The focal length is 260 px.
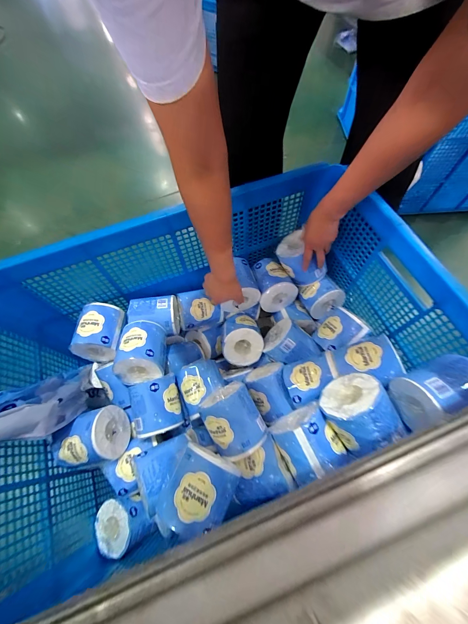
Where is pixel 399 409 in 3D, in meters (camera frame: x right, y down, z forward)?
(0.280, 0.166, 0.440)

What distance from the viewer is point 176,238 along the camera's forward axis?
1.826 ft

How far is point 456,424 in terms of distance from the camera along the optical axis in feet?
0.454

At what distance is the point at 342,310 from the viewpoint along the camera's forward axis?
0.638 m

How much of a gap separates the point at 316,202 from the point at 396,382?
42.1 cm

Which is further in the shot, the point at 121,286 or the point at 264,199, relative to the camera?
the point at 121,286

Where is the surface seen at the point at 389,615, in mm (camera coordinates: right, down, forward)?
(47, 91, 78)

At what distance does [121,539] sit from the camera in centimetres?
52.1

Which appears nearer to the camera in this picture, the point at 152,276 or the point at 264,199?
the point at 264,199

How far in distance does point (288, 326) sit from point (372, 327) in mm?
204

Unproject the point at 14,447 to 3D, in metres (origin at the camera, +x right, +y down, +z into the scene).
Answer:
(-0.373, 0.231, 0.441)

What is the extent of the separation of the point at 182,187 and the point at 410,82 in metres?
0.297

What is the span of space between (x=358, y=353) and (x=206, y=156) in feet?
1.398

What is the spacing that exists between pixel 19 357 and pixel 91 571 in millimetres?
441

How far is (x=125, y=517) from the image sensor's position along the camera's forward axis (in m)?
0.531

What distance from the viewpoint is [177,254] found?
59.9cm

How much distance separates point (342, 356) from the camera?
20.39 inches

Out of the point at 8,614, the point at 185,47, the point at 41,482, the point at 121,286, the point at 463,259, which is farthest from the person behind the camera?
the point at 463,259

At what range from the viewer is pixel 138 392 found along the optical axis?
0.540 m

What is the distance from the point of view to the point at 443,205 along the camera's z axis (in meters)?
1.062

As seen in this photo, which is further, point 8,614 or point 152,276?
point 152,276

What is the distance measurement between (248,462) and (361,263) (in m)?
0.478

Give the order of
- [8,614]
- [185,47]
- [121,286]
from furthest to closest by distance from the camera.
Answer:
[121,286] > [8,614] > [185,47]
